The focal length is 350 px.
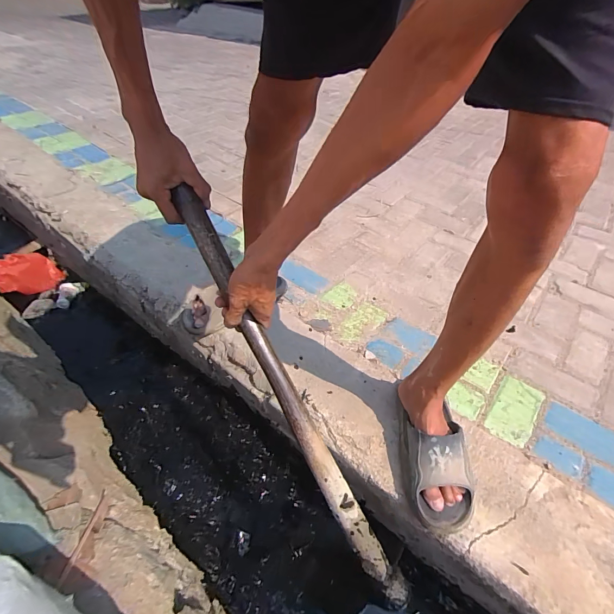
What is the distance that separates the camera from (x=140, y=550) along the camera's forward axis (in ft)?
1.428

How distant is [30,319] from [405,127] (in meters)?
1.505

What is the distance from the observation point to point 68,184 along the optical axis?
4.679ft

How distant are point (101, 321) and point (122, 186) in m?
0.581

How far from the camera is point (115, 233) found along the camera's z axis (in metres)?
1.247

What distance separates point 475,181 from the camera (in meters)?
1.664

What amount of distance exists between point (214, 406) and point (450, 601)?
74.8cm

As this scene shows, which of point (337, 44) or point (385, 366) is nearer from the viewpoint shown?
point (337, 44)

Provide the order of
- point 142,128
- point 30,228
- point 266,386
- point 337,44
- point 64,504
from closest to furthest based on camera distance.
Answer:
point 64,504, point 142,128, point 337,44, point 266,386, point 30,228

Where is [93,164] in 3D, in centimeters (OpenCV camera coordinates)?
(-93.9, -62.5, 159.6)

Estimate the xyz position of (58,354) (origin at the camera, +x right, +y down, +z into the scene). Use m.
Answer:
(-0.826, 0.162, 1.174)

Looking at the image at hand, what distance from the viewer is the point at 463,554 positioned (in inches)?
22.48

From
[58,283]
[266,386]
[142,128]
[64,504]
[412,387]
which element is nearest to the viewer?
[64,504]

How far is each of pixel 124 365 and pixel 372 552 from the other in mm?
976

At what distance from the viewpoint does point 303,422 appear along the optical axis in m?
0.520

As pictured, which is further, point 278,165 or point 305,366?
point 305,366

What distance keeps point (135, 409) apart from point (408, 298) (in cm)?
90.1

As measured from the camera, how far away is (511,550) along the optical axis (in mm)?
564

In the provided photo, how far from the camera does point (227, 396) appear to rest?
0.997 meters

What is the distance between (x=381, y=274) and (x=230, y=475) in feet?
2.507

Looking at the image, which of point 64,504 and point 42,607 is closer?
point 42,607

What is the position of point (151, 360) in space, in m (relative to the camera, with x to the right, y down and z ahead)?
(-0.525, 0.185, 1.182)

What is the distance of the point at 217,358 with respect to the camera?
92.8cm
